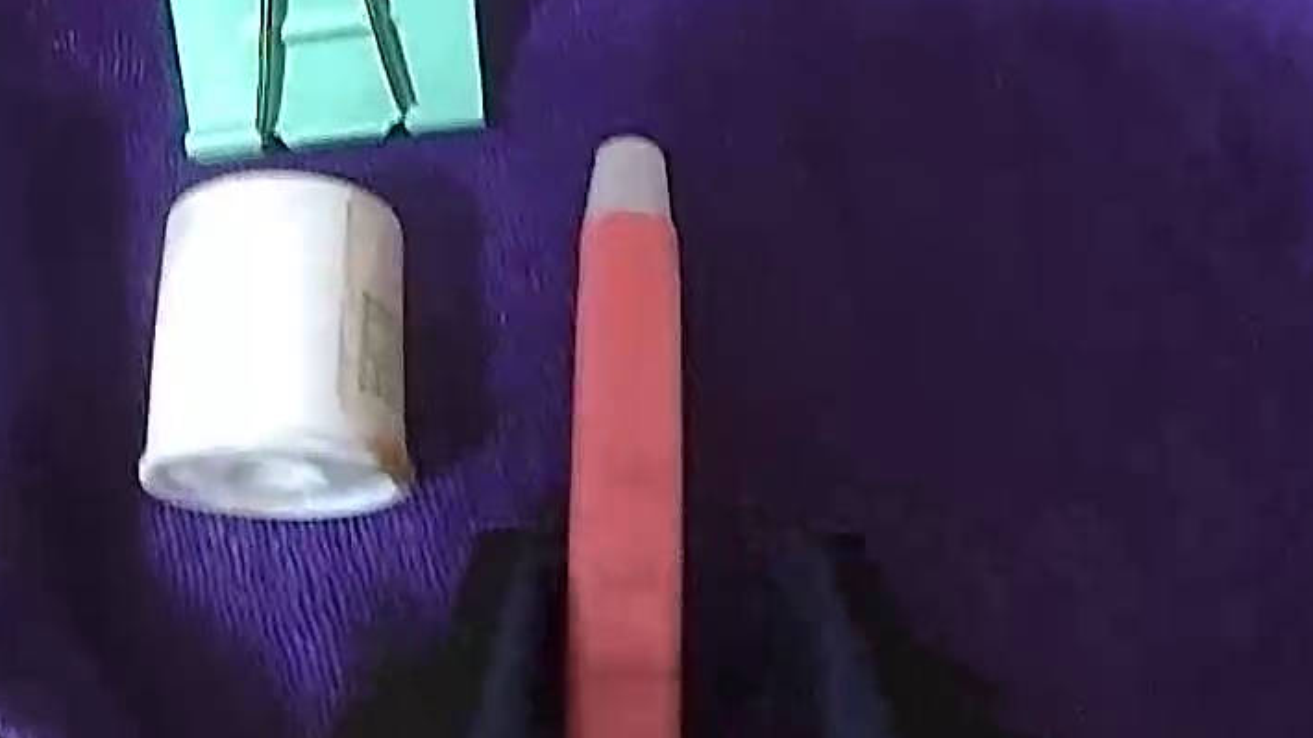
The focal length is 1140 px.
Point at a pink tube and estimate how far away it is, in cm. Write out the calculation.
Location: (631, 476)
Endpoints: (567, 520), (685, 522)
Size in the image = √((685 - 567)² + (522 - 520)²) = 118 px
Real size ≈ 1.2 cm
Distance = focal length × real size / size in the image = 1140 × 1.2 / 118 = 11.6 cm
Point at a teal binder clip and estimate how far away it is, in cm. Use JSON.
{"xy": [326, 47], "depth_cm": 14.2}
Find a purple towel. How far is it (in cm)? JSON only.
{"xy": [968, 106], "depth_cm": 16.1}
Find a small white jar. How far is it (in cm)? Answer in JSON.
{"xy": [276, 356], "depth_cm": 10.8}
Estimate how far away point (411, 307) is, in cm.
14.0
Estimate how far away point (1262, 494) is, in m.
0.14
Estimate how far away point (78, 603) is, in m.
0.11
